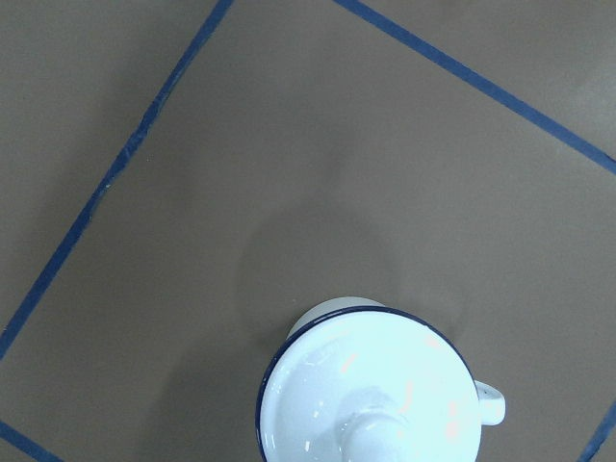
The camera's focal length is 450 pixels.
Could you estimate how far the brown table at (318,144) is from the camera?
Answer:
~323 mm
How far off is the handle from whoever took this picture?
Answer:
~257 mm
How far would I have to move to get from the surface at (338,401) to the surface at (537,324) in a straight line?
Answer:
~183 mm
